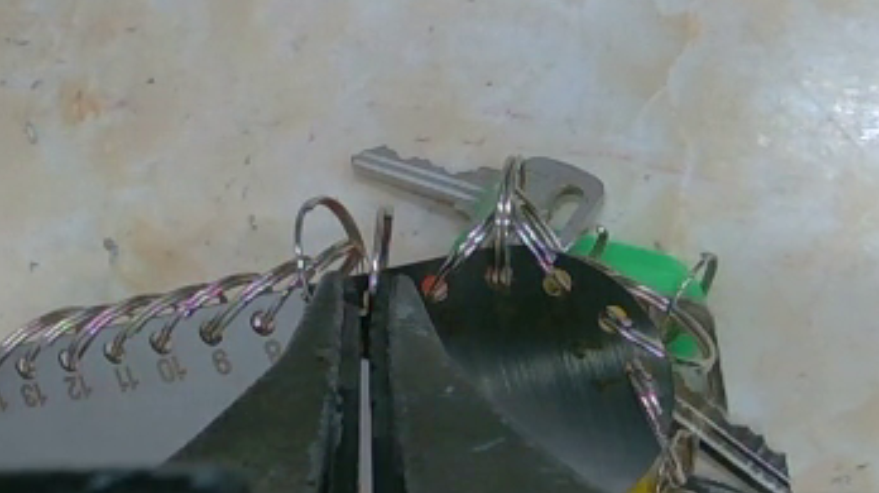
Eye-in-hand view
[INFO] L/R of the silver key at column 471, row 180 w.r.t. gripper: right
